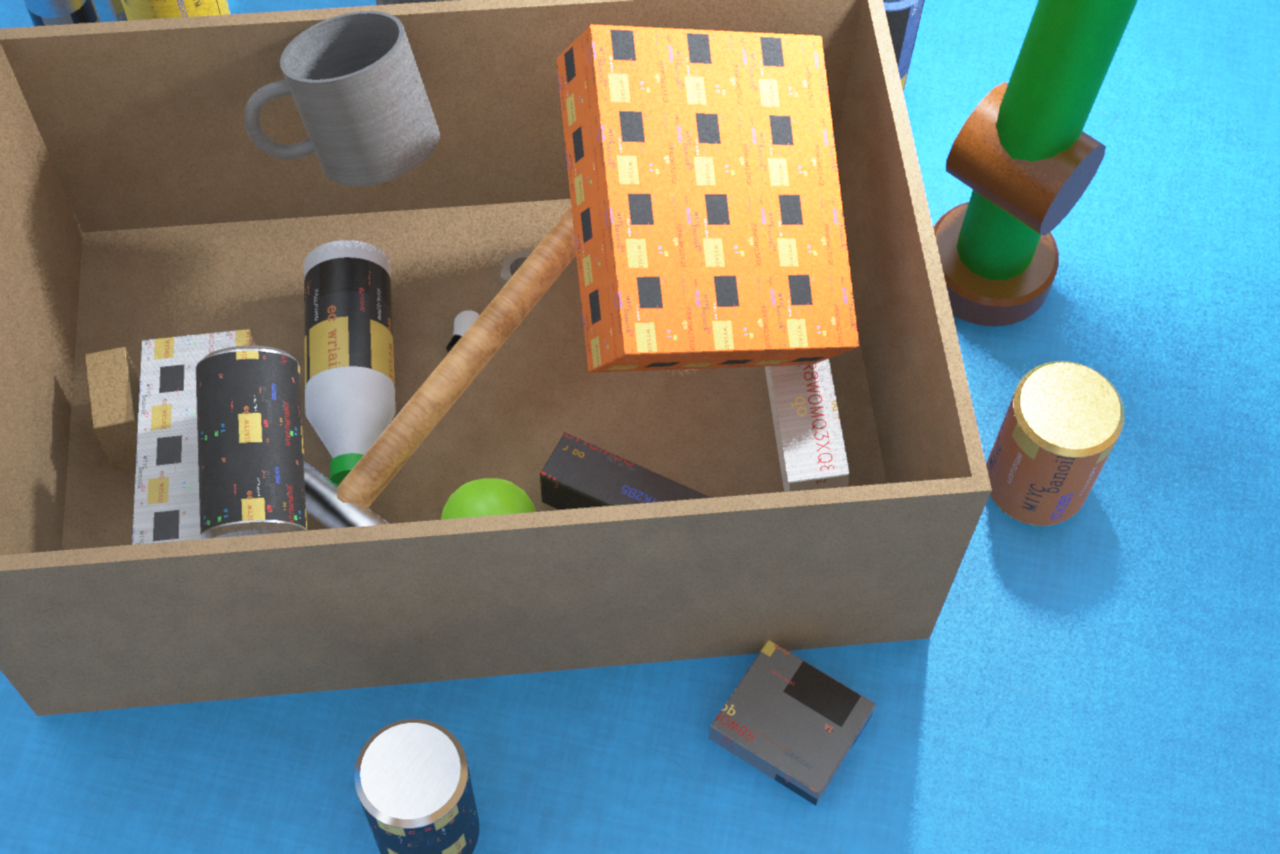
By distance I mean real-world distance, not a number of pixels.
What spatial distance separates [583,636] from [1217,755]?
0.43 meters

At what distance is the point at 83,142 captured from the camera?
126.2 centimetres

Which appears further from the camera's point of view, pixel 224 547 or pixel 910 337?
pixel 910 337

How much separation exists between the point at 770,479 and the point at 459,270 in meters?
0.29

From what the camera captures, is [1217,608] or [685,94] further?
[1217,608]

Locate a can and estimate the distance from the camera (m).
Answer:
[250, 443], 1.099 m

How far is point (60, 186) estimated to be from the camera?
1.29 metres

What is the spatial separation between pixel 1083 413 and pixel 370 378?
1.595 ft

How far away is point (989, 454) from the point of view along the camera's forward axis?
4.184 feet

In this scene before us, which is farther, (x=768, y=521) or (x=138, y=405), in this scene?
(x=138, y=405)

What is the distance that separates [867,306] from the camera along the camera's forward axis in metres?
1.28

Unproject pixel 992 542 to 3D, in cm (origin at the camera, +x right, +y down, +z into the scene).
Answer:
(24.8, 8.1, 124.0)

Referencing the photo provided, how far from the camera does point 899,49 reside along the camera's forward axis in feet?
4.48

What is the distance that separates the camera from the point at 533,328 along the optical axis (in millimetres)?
1318

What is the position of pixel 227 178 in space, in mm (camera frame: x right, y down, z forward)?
(-308, -185, 1313)

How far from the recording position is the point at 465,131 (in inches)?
50.93

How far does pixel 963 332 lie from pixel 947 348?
0.28m

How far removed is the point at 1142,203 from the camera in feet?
4.56
